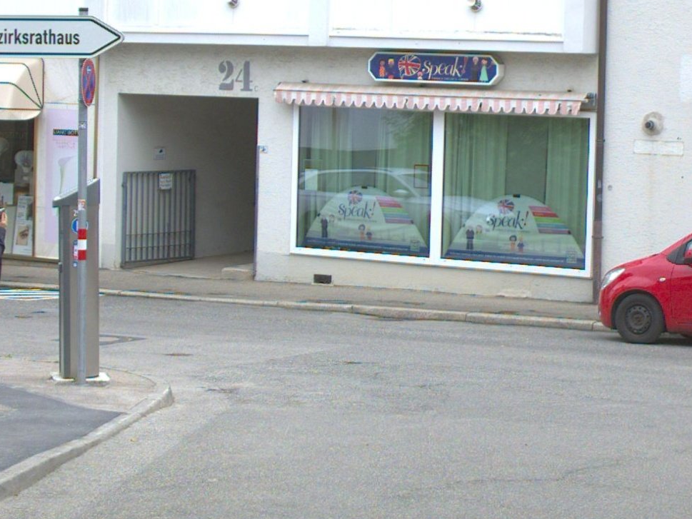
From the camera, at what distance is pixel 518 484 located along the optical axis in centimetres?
1573

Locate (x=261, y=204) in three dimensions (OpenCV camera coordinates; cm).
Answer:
(-135, -87, 3909)

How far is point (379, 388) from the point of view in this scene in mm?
23127

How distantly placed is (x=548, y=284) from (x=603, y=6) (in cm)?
382

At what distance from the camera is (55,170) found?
122 ft

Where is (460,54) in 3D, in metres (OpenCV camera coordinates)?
(1.54, -2.73, 32.76)

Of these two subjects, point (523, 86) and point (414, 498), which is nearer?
point (414, 498)

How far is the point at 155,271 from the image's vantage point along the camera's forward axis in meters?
36.7

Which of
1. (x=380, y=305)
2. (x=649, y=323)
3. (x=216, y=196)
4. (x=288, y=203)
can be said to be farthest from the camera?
(x=216, y=196)

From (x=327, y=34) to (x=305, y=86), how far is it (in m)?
1.01

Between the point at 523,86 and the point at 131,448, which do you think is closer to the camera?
the point at 131,448

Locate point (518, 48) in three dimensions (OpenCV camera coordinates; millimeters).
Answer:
(2268, -2769, 32259)

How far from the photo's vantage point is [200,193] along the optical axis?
37629 mm

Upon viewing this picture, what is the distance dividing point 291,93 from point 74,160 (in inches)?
159

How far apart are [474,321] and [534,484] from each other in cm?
1528

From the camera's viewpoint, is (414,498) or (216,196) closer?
(414,498)

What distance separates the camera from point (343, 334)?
28756 millimetres

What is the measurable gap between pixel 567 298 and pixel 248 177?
25.9 feet

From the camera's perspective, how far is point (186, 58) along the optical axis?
35.7 metres

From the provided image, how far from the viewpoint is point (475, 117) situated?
33.0m

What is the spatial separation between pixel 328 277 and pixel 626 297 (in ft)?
24.4

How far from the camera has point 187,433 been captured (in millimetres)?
18419

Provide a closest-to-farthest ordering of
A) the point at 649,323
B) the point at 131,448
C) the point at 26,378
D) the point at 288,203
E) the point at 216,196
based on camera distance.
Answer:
the point at 131,448 < the point at 26,378 < the point at 649,323 < the point at 288,203 < the point at 216,196
